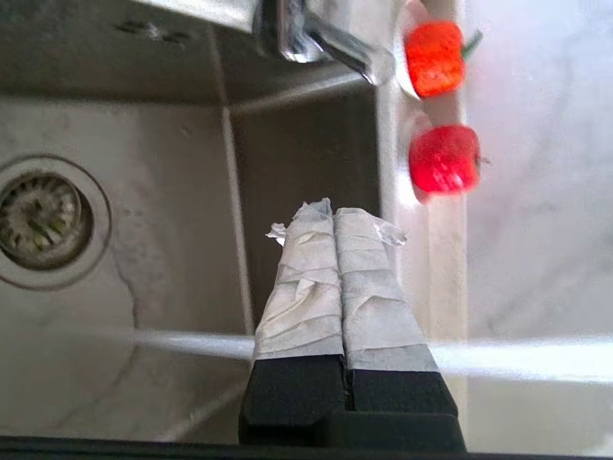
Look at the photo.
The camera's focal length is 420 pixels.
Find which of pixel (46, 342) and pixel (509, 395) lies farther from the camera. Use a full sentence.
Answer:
Between pixel (46, 342) and pixel (509, 395), the more distant from the lens is pixel (509, 395).
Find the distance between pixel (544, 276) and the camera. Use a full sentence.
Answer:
Measured from the camera, pixel (544, 276) is 506 millimeters away.
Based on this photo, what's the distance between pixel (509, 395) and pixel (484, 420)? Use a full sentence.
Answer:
A string stretched from pixel (509, 395) to pixel (484, 420) would measure 55 millimeters.
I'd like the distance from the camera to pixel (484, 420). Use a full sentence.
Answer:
Looking through the camera, pixel (484, 420) is about 577 millimeters away.
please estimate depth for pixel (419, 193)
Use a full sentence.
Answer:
Pixel (419, 193) appears at a camera distance of 492 millimeters.
